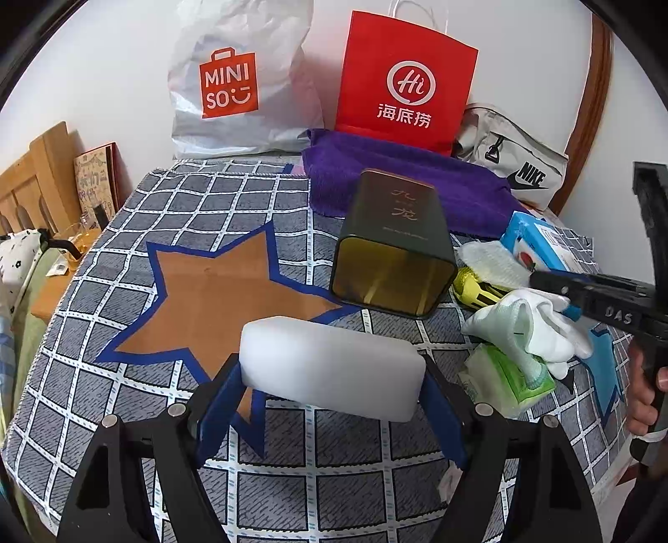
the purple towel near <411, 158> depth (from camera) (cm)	39.5
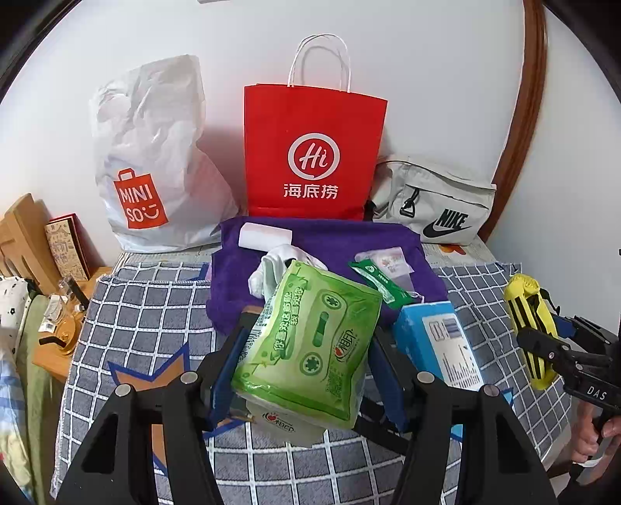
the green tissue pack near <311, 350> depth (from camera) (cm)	9.6
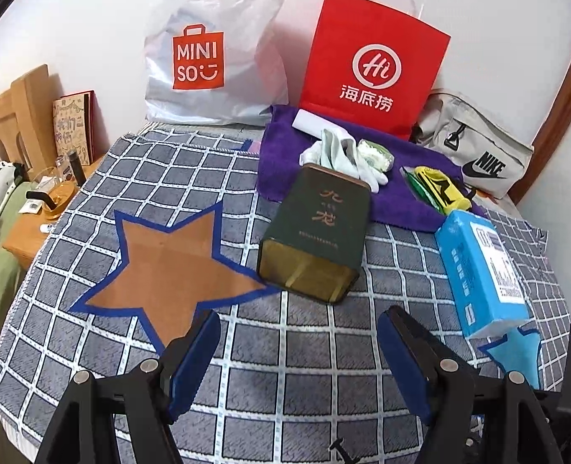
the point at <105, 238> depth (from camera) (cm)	22.4
